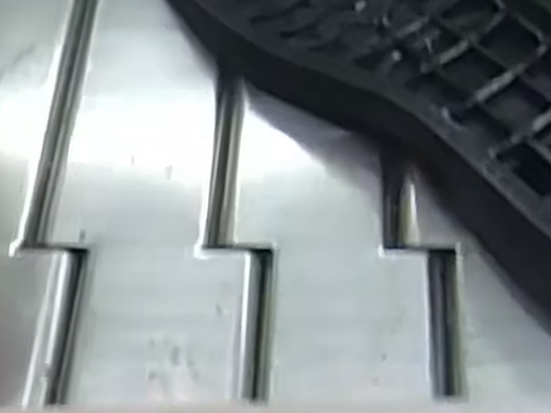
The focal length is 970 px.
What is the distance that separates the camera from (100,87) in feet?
1.26

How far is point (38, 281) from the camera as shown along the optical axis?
346 mm

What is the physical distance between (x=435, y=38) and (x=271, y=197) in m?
0.09

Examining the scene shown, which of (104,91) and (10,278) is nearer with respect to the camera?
(10,278)

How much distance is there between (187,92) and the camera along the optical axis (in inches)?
15.04

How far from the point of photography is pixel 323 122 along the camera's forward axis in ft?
1.22

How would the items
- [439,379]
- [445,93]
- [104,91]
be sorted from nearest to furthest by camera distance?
[439,379] < [445,93] < [104,91]

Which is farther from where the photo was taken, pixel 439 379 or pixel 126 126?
pixel 126 126

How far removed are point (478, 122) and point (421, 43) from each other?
48mm

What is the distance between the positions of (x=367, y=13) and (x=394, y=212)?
87 millimetres

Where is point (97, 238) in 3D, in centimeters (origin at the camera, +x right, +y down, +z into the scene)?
(-6.2, 1.1, 34.9)

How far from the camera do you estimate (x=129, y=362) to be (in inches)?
12.76

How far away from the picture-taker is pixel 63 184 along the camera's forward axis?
361mm

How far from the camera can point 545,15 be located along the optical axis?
358 millimetres

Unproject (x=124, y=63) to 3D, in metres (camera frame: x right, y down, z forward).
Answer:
(-0.059, -0.057, 0.390)

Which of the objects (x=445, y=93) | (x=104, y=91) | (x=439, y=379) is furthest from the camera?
(x=104, y=91)

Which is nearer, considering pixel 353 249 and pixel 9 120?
pixel 353 249

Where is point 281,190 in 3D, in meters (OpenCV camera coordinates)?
(0.003, -0.006, 0.356)

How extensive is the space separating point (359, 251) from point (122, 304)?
0.08 meters

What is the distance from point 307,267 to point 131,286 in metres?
0.06

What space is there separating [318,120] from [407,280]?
77 millimetres

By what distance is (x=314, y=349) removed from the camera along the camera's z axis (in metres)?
0.32

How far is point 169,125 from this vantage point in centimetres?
37.4
